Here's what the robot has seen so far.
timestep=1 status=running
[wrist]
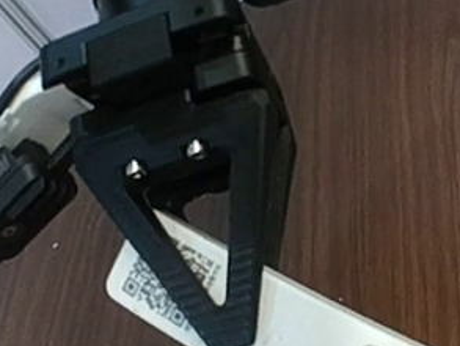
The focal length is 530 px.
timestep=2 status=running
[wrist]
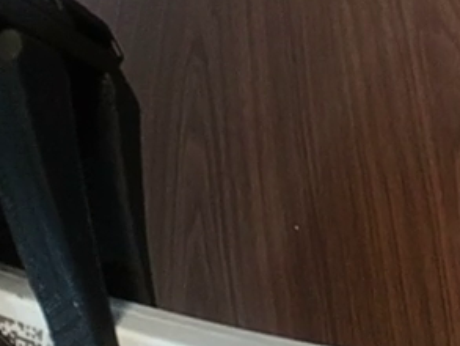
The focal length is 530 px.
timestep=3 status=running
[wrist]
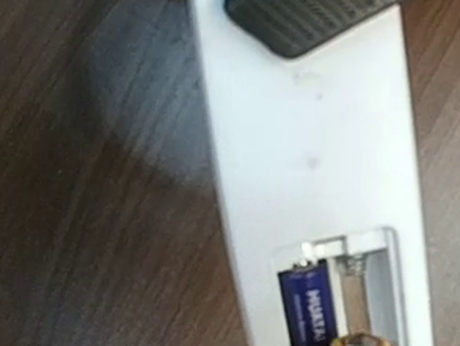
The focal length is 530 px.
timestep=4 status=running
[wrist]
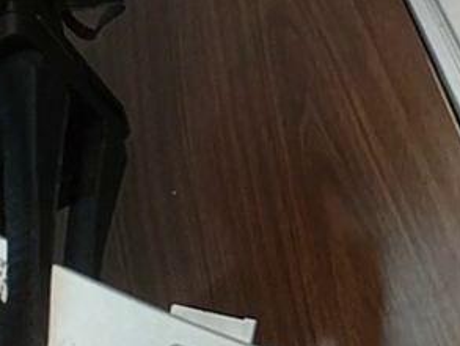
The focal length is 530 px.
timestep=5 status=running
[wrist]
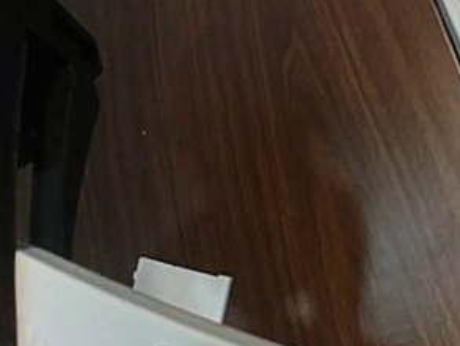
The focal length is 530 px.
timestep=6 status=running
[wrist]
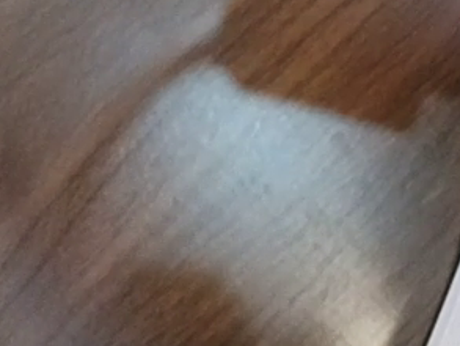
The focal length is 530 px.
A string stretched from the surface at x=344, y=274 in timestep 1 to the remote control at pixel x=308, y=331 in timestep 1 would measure 8.1 inches.
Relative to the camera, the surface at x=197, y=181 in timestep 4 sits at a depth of 14.5 inches.
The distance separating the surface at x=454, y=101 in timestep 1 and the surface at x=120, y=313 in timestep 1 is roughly 13.3 inches.
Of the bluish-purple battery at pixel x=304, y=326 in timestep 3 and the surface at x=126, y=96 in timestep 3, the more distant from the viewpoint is the surface at x=126, y=96 in timestep 3.
